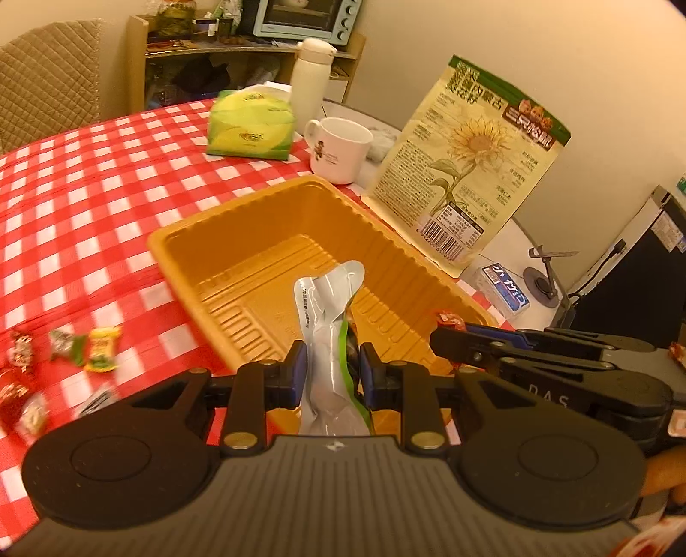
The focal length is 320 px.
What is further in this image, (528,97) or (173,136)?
(173,136)

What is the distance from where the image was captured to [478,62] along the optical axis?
0.828 m

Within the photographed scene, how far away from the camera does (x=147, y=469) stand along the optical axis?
45mm

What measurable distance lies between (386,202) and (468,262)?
0.148 meters

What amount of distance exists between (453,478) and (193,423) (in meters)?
0.062

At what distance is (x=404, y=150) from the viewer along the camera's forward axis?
16.72 inches

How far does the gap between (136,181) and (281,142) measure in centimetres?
22.5

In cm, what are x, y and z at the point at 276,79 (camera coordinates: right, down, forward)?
(-24.1, -78.6, 113.2)

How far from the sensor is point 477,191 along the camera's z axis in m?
0.377

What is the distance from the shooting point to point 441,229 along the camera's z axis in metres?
0.413

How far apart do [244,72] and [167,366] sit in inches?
55.94

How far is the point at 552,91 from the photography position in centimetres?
68.9

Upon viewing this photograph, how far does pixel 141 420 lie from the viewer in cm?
5.9

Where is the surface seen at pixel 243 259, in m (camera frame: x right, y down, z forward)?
(-0.099, -0.012, 0.339)

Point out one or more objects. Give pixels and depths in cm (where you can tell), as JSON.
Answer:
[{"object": "white mug", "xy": [339, 148], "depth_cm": 43.3}, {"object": "tall sunflower seed bag", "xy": [467, 163], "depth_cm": 37.5}, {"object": "red packet", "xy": [448, 319]}, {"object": "empty orange plastic tray", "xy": [180, 253], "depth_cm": 26.9}]

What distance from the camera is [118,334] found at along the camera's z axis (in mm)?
237

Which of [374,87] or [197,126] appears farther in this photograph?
[374,87]

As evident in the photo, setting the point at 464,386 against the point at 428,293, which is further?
the point at 428,293
